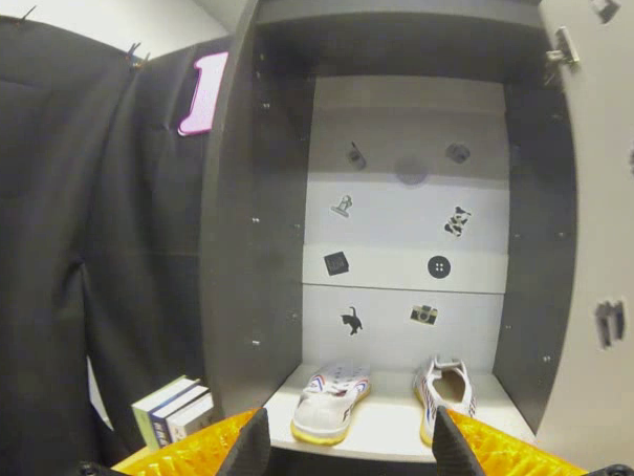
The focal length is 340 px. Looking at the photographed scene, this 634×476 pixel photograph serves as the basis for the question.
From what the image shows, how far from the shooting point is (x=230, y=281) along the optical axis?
12.86 inches

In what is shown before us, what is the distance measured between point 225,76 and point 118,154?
2.109ft

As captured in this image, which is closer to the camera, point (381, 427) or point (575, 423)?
point (575, 423)

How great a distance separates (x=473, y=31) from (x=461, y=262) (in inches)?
16.09

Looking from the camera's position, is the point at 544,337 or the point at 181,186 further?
the point at 181,186

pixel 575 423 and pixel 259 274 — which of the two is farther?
pixel 259 274

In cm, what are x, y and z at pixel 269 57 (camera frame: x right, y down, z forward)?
(-6.7, -26.6, 38.0)

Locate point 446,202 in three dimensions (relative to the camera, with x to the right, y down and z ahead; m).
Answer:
(0.212, -0.071, 0.538)

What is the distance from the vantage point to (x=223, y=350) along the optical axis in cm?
30.6

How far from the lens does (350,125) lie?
58.8cm

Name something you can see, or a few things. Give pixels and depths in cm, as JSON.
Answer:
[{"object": "dark grey shoe cabinet", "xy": [238, 235], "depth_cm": 34.4}]

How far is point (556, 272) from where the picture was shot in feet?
0.986

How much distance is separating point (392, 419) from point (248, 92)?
1.522ft

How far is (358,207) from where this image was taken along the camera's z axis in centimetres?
57.2

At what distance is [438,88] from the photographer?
550mm

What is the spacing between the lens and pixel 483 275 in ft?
1.676

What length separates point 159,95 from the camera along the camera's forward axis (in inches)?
30.74

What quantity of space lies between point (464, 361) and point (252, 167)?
478 mm
